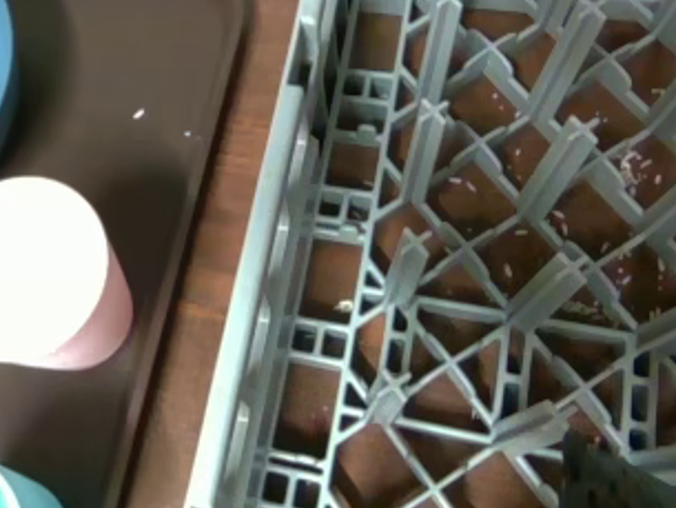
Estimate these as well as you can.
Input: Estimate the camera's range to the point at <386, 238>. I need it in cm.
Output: 35.5cm.
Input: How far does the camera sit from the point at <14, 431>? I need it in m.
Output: 0.326m.
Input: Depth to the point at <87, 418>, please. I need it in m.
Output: 0.329m.
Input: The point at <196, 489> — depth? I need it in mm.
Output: 230mm.
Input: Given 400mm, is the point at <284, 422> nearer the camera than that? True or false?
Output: True.
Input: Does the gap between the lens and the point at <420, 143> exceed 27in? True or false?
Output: False.
